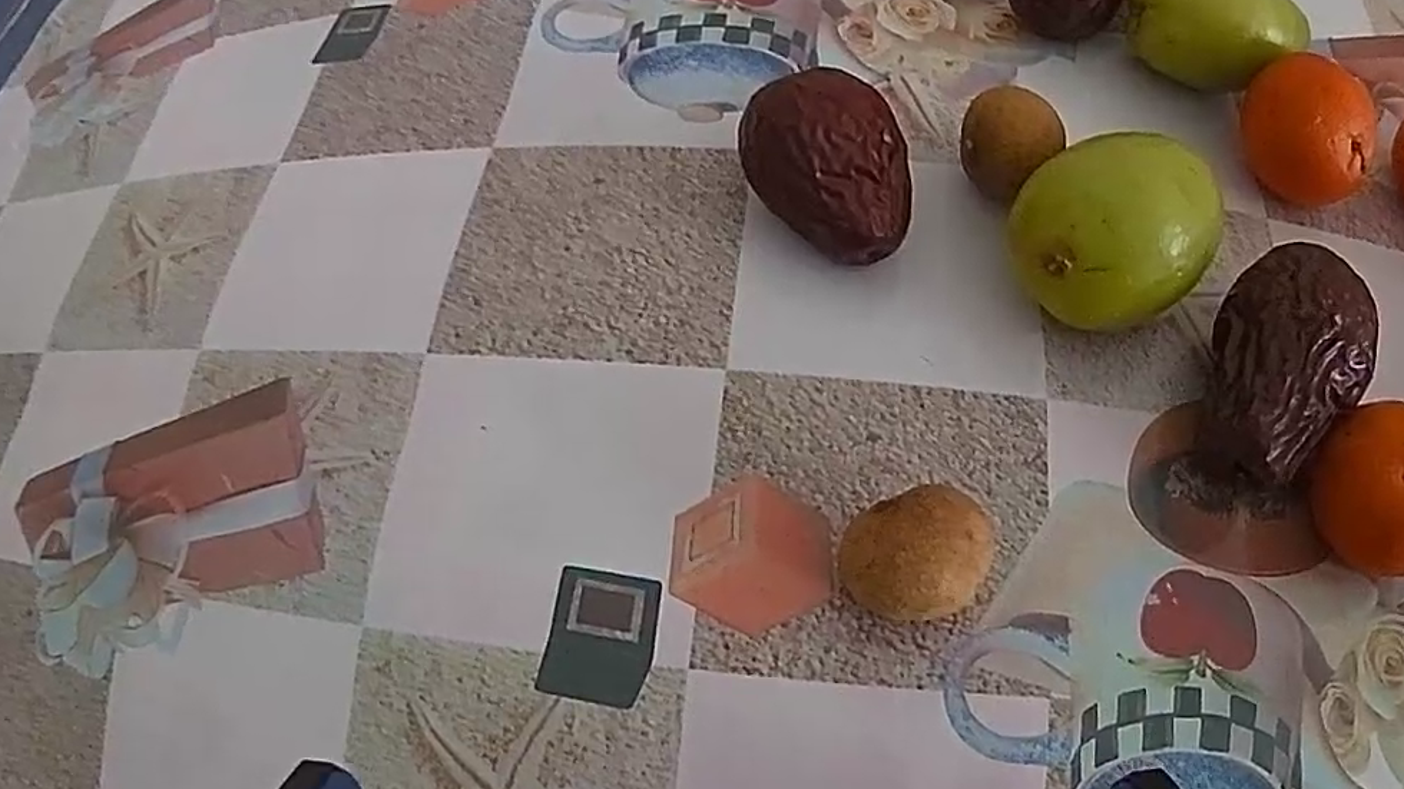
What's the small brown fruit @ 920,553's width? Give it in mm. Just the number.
27
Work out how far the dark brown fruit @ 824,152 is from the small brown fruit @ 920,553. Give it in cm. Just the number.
8.3
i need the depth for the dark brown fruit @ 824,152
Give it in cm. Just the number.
16.6
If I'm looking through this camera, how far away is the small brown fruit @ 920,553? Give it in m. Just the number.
0.143
